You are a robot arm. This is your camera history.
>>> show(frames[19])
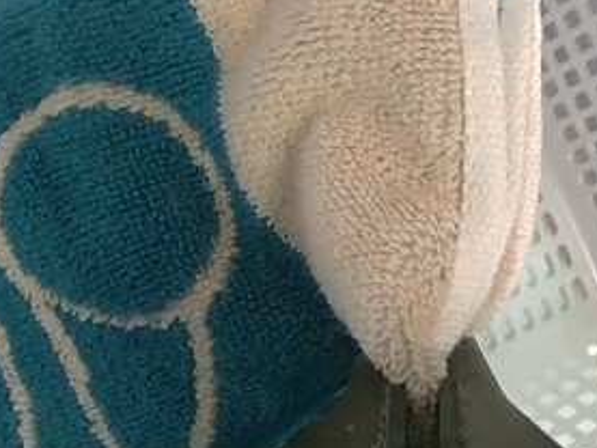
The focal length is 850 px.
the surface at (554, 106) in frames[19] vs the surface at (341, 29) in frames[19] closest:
the surface at (341, 29) in frames[19]
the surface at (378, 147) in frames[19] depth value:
12.7 centimetres
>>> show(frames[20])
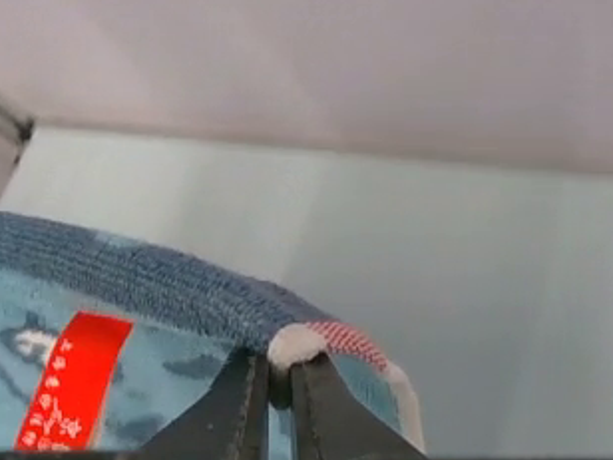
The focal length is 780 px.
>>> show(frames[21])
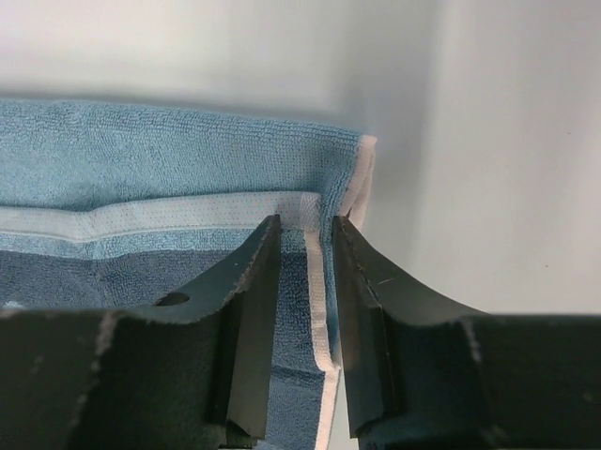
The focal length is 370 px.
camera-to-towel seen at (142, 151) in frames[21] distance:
19.9 centimetres
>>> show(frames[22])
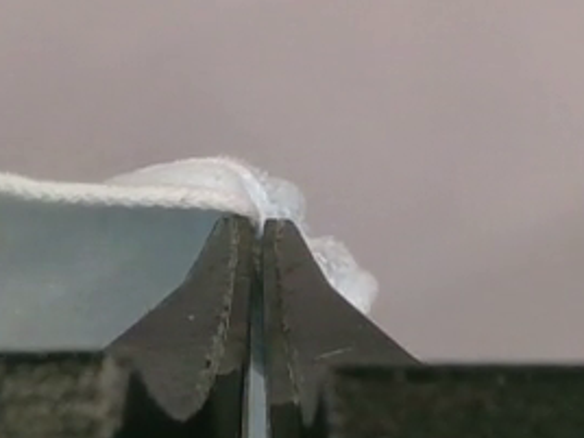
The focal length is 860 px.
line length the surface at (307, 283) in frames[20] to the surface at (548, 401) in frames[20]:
18.5 centimetres
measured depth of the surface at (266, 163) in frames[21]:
17.7 centimetres
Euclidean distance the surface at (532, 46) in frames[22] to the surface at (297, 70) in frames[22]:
20.7 centimetres
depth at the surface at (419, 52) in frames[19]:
12.5 centimetres
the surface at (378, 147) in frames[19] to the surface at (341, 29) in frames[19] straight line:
2.1 centimetres
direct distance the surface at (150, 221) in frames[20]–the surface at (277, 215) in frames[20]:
12.2 centimetres
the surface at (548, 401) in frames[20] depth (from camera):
45.3 centimetres
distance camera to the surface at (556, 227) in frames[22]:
71.8 centimetres
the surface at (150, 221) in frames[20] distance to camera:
64.2 centimetres
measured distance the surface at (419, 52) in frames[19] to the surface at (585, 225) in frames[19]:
24.0 centimetres
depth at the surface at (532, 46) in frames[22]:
65.3 centimetres
